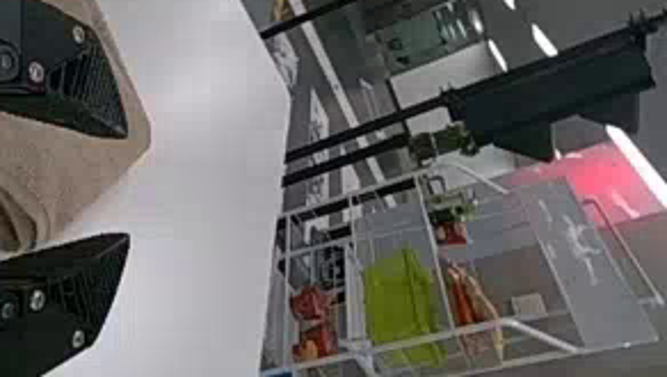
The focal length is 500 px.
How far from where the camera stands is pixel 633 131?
7.086ft

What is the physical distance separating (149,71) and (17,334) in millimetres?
446

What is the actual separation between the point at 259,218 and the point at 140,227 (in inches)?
10.24

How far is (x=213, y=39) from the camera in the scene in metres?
0.727

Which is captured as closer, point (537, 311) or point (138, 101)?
point (138, 101)

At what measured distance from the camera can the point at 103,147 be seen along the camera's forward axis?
40.7 centimetres

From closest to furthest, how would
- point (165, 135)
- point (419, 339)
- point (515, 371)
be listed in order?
point (165, 135)
point (419, 339)
point (515, 371)

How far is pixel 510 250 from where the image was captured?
7.933 ft

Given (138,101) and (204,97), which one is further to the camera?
(204,97)

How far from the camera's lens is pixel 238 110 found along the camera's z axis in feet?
2.417

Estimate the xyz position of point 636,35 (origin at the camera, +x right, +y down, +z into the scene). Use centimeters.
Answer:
(118.4, -60.3, 201.1)

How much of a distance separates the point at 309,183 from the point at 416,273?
7.197 feet

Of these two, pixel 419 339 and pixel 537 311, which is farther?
pixel 537 311

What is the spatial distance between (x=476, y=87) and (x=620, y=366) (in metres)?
1.208

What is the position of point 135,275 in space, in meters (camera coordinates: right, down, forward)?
(-0.167, 0.073, 0.407)

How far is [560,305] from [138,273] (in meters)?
2.104

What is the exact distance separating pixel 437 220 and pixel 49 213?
172.7 cm

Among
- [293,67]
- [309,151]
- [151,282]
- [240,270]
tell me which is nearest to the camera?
[151,282]

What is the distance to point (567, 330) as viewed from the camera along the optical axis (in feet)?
6.772

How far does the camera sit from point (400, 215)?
221.6 centimetres

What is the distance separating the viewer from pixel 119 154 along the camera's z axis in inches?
16.65

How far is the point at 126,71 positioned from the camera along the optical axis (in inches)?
19.13

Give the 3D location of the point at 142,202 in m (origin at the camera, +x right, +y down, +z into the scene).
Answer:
(-0.177, 0.013, 0.447)
